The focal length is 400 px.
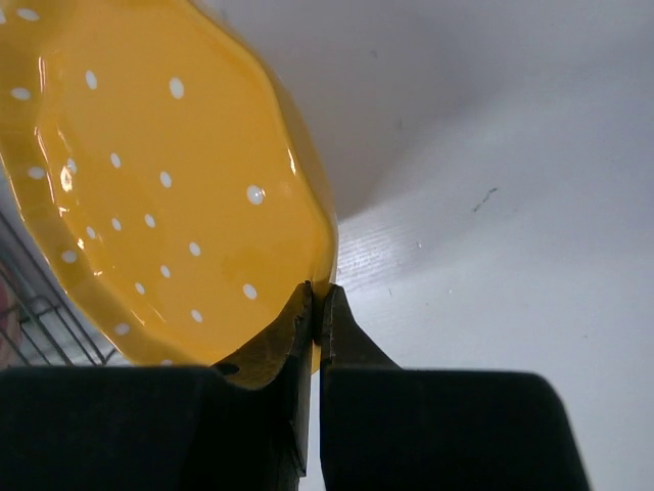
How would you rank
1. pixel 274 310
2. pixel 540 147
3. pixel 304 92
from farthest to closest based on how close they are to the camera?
pixel 304 92 > pixel 540 147 > pixel 274 310

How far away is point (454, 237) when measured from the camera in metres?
0.24

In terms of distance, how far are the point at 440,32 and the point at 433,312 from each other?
0.17 metres

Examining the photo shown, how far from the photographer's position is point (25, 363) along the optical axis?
38.2cm

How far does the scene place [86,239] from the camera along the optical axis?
0.22 m

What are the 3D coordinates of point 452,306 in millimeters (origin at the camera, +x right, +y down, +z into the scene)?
(76, 41, 260)

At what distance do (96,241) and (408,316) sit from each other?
19.4cm

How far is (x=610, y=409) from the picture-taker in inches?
10.22

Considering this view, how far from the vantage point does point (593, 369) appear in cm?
25.2

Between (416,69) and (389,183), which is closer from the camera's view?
(416,69)

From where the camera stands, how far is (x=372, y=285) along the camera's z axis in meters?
0.27

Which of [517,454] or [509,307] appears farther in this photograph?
[509,307]

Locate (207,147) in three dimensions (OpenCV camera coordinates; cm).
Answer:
(-5.2, -3.9, 16.3)

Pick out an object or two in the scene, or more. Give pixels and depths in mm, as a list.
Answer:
- plate [154,184]: 186 mm

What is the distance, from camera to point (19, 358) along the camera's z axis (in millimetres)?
375

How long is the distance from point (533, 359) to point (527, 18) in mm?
199

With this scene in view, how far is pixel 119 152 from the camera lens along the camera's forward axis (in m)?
0.19

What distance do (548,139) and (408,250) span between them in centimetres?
9.8
